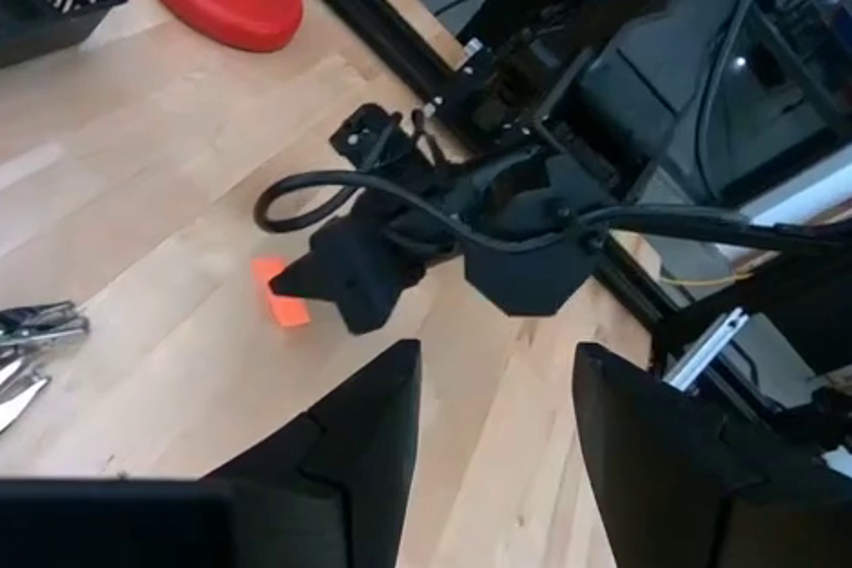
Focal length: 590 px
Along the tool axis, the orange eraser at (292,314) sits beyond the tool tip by 29 centimeters.
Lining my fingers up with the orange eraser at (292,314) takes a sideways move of 12 centimeters left.
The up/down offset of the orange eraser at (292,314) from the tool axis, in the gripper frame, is 13 centimeters down.
